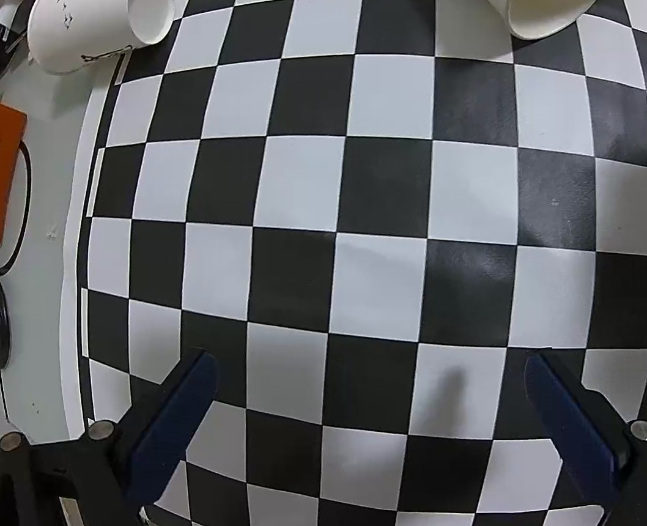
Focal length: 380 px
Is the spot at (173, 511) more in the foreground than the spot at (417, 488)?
No
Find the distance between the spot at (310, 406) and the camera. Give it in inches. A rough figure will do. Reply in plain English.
I'd estimate 7 inches.
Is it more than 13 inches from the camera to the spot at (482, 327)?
No
